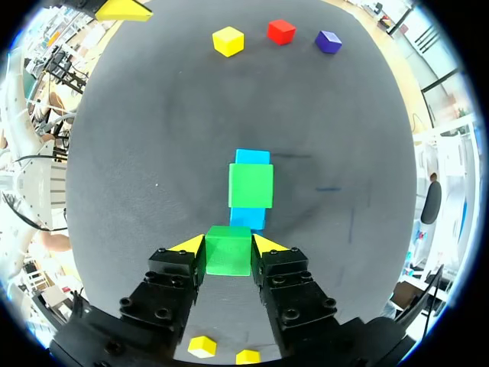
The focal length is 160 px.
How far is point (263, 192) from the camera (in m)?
0.108
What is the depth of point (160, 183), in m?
0.168
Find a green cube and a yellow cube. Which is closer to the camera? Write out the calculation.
Green cube: at (250, 180), depth: about 10.8 cm
Yellow cube: at (228, 40), depth: about 14.4 cm
Compare the depths: 10.8 < 14.4
Closer: green cube
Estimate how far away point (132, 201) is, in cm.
16.8
